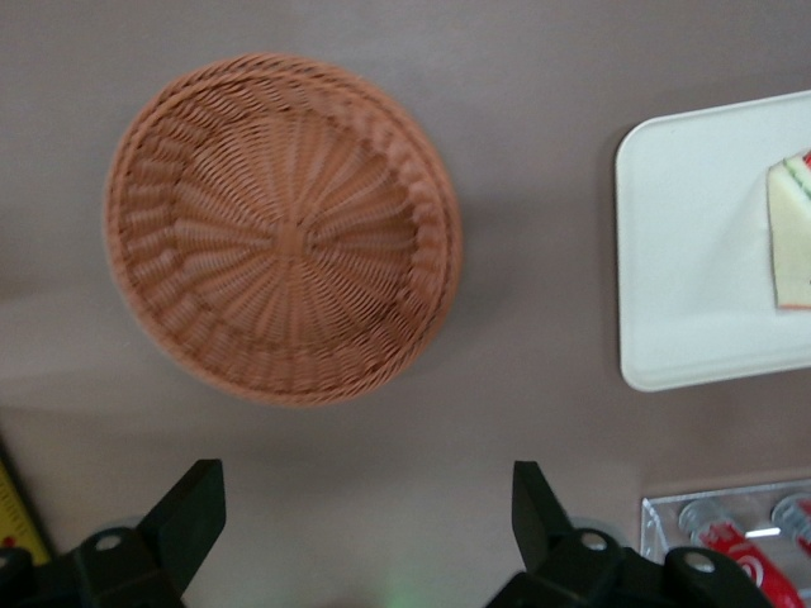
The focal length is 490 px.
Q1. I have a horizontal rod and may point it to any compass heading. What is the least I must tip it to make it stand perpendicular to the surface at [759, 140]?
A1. around 90°

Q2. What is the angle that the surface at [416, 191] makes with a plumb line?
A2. around 31°

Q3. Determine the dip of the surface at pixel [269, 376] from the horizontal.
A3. around 55°

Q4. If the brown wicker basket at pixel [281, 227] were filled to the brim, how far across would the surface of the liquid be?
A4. around 274 mm

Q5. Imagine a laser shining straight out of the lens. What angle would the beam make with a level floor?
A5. around 70°

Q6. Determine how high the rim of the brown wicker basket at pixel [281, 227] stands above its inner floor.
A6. around 47 mm

